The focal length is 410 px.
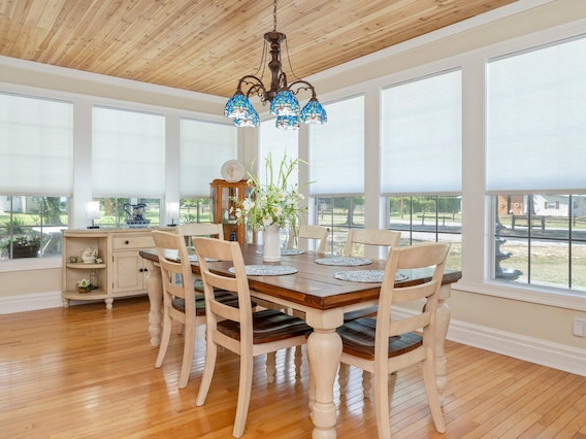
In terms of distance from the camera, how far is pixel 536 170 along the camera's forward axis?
125 inches

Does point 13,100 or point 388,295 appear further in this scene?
point 13,100

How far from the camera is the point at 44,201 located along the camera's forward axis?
4.90 meters

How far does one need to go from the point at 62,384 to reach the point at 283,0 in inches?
125

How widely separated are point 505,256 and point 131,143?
4.60m

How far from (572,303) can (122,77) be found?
5.39 metres

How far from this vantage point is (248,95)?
117 inches

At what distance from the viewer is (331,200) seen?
5125 millimetres

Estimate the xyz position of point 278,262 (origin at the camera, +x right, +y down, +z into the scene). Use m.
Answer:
(-0.10, 0.30, 2.85)

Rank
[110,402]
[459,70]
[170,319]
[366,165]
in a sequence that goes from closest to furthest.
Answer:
[110,402] < [170,319] < [459,70] < [366,165]

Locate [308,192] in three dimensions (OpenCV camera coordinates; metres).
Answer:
(0.21, -0.36, 5.36)

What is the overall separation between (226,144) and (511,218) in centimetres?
425

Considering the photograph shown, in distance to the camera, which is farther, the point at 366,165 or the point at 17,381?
the point at 366,165

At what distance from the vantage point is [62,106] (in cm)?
495

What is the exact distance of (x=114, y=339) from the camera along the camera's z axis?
3.66m

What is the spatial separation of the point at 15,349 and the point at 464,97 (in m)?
4.39

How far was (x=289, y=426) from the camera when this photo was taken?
220cm

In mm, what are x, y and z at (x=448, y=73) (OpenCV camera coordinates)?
(1446, -1359, 3775)

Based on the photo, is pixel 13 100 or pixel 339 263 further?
pixel 13 100

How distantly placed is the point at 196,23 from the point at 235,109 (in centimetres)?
136

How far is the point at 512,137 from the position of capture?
131 inches

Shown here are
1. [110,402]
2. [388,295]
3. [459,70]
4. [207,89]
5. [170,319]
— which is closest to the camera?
[388,295]

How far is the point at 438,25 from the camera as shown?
3.66m
